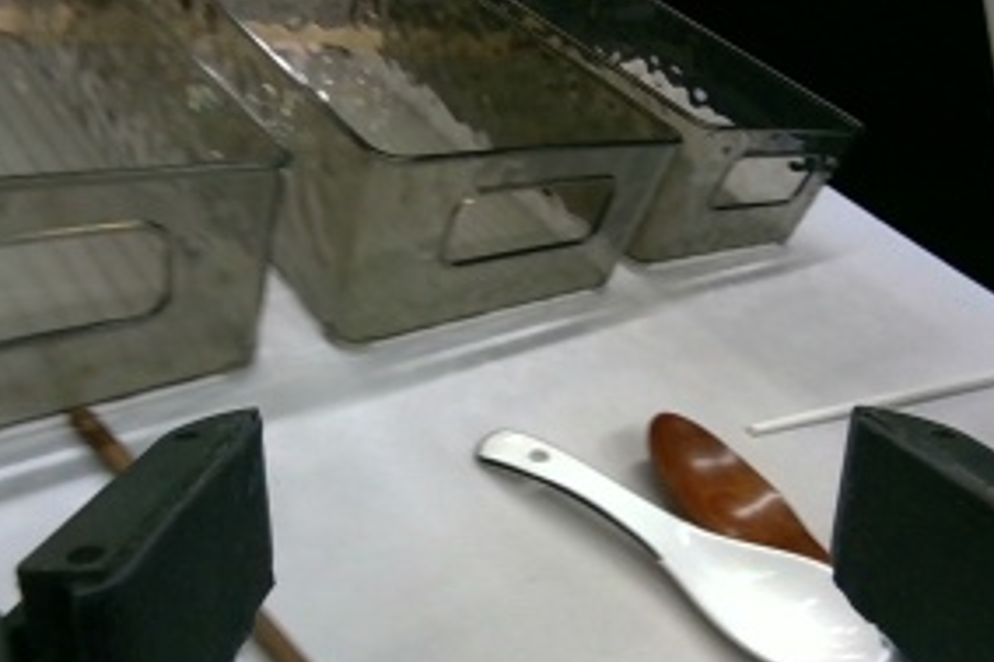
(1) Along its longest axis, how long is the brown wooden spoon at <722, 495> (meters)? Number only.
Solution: 0.058
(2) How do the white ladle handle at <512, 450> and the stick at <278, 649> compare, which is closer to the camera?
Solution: stick
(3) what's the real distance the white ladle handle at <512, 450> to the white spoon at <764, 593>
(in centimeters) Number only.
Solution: 8.9
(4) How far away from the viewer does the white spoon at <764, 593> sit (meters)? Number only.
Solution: 0.230
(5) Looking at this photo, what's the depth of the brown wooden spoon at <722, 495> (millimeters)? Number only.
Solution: 251
